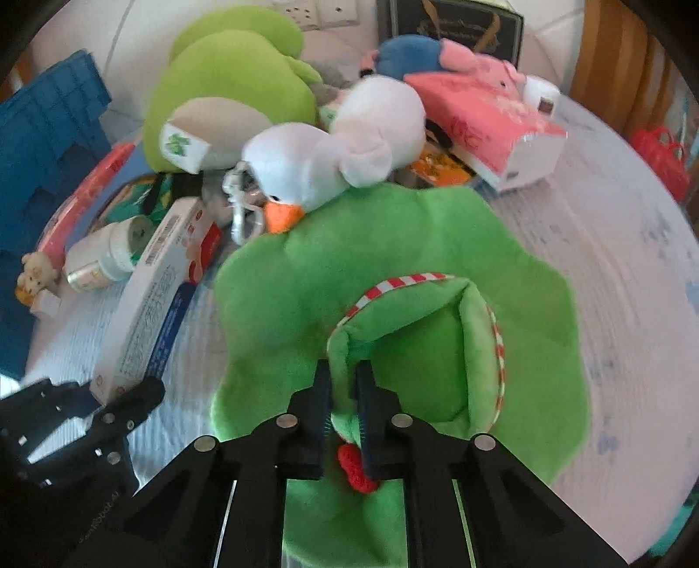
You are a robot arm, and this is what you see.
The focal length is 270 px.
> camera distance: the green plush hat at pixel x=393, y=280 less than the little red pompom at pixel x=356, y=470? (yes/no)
No
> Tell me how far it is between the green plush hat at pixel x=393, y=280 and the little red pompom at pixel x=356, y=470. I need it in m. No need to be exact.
0.09
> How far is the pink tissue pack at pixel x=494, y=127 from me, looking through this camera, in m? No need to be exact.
0.13
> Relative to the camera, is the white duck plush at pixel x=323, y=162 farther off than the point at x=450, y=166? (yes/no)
No
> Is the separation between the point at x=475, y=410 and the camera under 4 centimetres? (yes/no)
No
